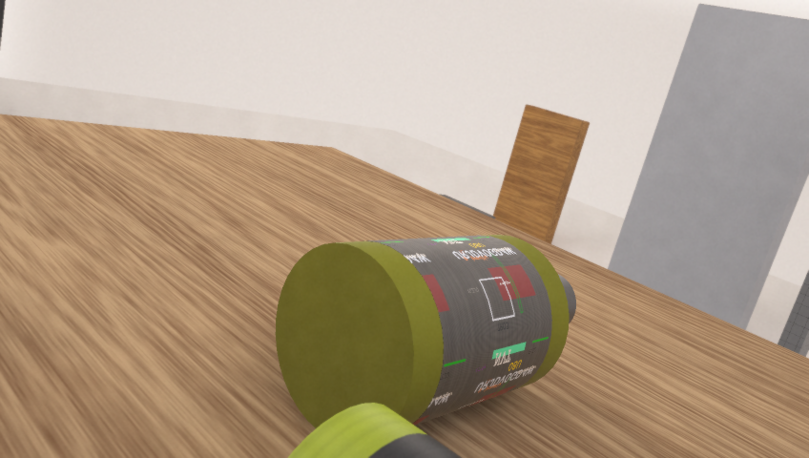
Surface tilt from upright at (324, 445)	61 degrees
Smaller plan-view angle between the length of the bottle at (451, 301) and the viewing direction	39 degrees
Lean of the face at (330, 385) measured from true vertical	0 degrees
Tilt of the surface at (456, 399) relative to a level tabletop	70 degrees
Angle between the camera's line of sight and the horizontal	14 degrees
